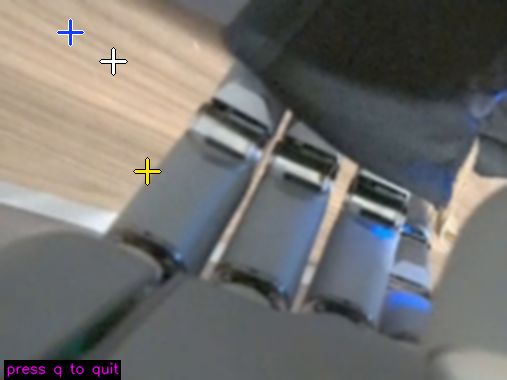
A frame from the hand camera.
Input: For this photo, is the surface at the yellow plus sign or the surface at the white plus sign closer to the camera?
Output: surface at the white plus sign
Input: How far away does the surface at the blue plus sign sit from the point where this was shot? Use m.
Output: 0.243
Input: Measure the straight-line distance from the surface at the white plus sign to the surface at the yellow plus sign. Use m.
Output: 0.079
